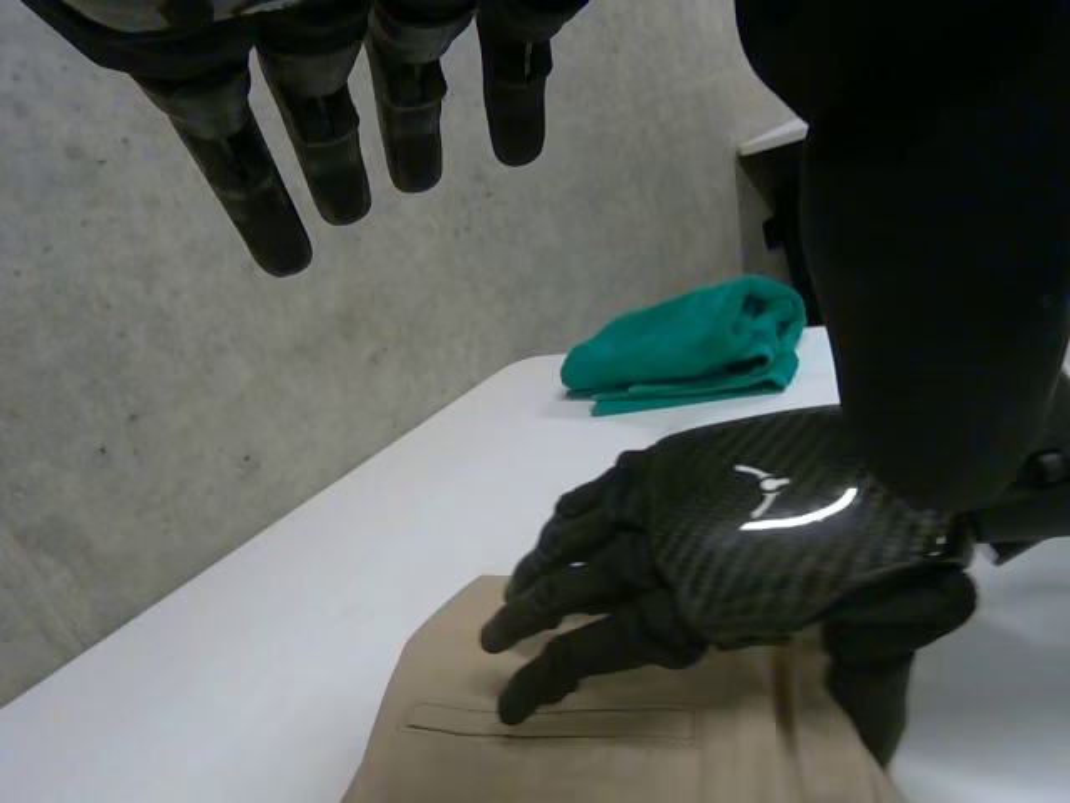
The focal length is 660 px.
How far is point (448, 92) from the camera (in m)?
0.92
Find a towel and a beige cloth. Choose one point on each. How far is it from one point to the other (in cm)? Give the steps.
Towel: pixel (719, 342), depth ≈ 59.8 cm
Beige cloth: pixel (744, 726), depth ≈ 25.6 cm
Offset across the image ≈ 20.3 cm
Depth offset = 59.8 − 25.6 = 34.2 cm
Distance = √(offset across the image² + depth offset²) = √(20.3² + 34.2²) = 39.8 cm
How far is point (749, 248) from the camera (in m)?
1.69
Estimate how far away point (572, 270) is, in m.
1.13
